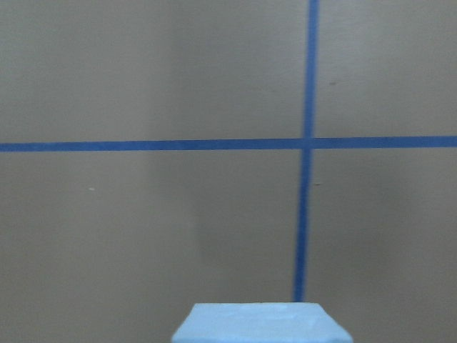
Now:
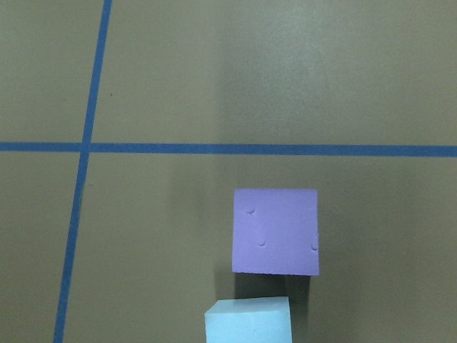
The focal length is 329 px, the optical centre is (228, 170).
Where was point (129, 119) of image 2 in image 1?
[354, 111]
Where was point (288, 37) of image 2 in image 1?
out of view
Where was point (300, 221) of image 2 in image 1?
out of view
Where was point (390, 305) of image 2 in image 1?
out of view
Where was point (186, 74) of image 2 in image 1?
[418, 58]
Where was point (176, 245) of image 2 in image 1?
[431, 248]
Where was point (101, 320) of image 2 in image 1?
[352, 330]
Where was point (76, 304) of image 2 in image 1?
hidden
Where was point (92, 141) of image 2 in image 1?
[312, 136]
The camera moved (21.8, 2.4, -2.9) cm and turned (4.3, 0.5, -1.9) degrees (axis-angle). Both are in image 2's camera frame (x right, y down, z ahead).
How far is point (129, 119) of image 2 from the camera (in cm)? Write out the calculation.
Match in image 1: (354, 111)
Lens distortion: small
With the camera's turn undone = (354, 111) rotated by (-4.3, -0.5, 1.9) degrees = (351, 140)
Disparity in x = 351 - 129 = 222 px
Pixels from centre = 351 - 228 = 123 px
Depth = (focal length · move right - pixels from centre · move ahead) / disparity = (329 · 21.8 - 123 · (-2.9)) / 222 = (7172.2 - (-356.7)) / 222 = 7528.9 / 222 = 33.9 cm
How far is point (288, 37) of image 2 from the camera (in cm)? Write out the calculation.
Match in image 1: out of view, so can't triangulate
Depth ≈ 33.1 cm
